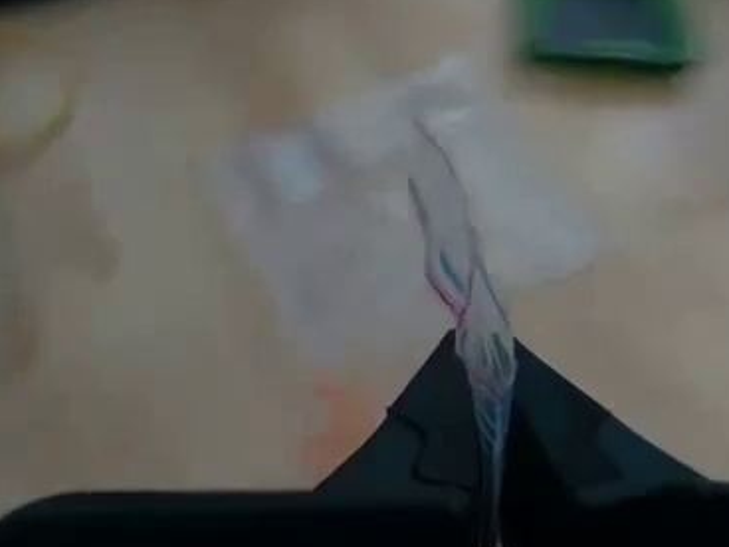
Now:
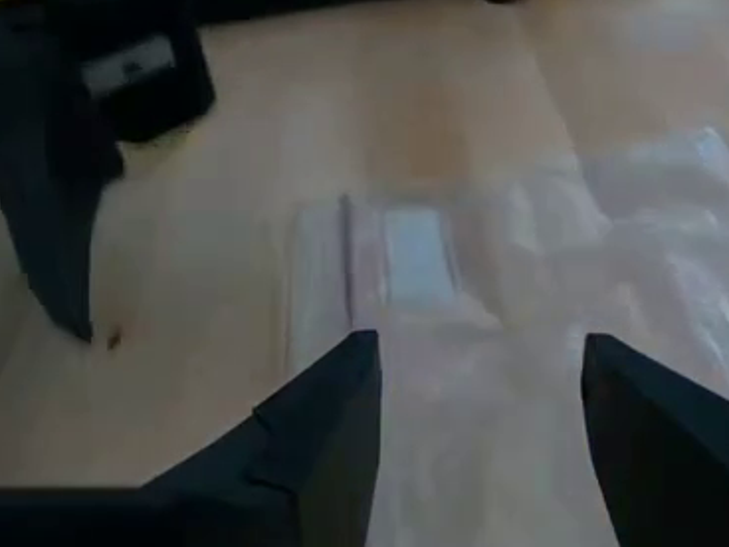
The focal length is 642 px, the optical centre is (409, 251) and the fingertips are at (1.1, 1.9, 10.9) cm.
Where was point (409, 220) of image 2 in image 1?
[283, 148]
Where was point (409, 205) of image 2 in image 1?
[276, 136]
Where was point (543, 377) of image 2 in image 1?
[392, 225]
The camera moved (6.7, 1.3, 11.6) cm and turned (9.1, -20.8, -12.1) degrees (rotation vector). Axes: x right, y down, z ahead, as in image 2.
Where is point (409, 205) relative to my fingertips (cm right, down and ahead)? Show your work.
In image 1: (276, 136)
Lens distortion: small
Without the rotation = (276, 136) rotated by (-9.1, 20.8, 12.1) degrees = (527, 240)
Shift in x = 527 - 409 = 118 px
Pixels from centre = 527 - 409 = 118 px
Depth = (focal length · move right - pixels from centre · move ahead) / shift = (642 · 6.7 - 118 · 11.6) / 118 = (4301.4 - 1368.8) / 118 = 2932.6 / 118 = 24.9 cm
Right of the camera = (x - centre x) · depth / focal length = (409 - 409) · 24.9 / 642 = 0.0 cm
Down from the camera = (y - centre y) · depth / focal length = (205 - 251) · 24.9 / 642 = -1.8 cm
From the fingertips = (right, down, depth) - fingertips = (0.0, -1.8, 24.9) - (1.1, 1.9, 10.9) = (-1.1, -3.7, 14.0) cm
Between the fingers? no
